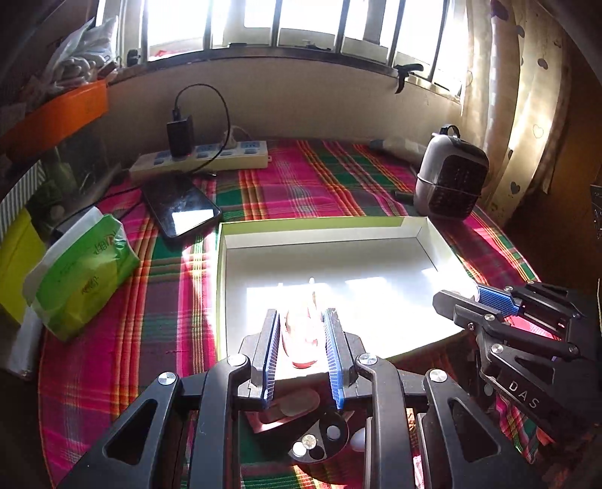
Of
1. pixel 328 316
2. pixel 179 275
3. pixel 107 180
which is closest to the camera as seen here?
pixel 328 316

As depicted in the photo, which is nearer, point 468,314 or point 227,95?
point 468,314

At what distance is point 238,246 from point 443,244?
228 mm

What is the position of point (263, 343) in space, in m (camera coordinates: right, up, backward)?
(-0.015, -0.036, -0.089)

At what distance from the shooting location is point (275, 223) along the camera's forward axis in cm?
22.3

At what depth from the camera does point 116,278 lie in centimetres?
17.1

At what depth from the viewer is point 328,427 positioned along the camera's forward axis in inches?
4.55

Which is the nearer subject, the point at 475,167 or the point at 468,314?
the point at 468,314

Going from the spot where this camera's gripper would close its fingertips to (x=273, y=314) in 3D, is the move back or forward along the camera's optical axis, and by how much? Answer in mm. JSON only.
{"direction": "back", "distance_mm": 18}

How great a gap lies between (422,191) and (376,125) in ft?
1.009

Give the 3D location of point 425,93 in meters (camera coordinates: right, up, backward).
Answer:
(0.329, 0.429, -0.434)

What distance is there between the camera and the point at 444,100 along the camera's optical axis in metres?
0.451

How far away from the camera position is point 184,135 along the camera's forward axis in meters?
0.311

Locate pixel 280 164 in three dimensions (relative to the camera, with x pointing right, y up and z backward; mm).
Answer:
(-36, 159, -384)

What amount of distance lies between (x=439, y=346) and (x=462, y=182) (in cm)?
23.8

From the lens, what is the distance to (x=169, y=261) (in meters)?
0.217

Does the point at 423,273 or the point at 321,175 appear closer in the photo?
the point at 423,273

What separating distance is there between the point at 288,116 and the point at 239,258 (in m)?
0.379

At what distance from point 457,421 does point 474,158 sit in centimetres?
33.3

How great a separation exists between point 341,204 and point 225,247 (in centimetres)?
17.1

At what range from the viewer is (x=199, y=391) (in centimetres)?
6.6

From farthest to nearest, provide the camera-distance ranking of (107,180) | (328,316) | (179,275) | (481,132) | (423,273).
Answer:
(481,132) > (107,180) > (423,273) > (179,275) > (328,316)

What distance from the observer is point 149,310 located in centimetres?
17.7

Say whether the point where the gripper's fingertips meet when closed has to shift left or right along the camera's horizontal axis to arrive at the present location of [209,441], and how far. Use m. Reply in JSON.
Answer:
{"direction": "left", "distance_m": 0.023}

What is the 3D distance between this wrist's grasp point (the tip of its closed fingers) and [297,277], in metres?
0.089

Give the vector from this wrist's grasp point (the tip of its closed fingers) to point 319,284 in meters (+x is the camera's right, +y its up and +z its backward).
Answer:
(0.018, 0.008, -0.086)

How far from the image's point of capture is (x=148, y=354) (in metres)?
0.150
